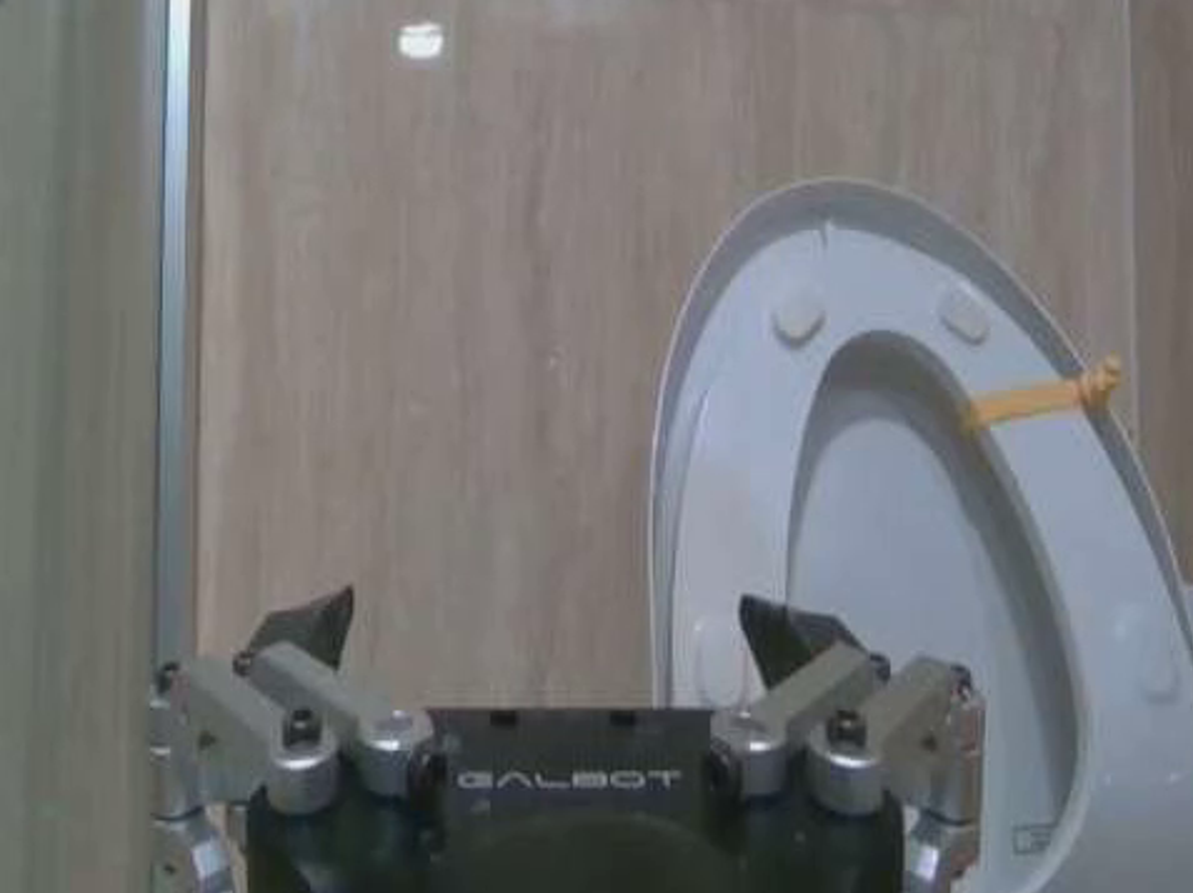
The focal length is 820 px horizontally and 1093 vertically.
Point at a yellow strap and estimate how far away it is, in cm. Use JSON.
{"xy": [1091, 388], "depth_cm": 56.9}
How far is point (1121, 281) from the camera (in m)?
0.869
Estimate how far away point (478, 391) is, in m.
0.818
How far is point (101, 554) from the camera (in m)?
0.700
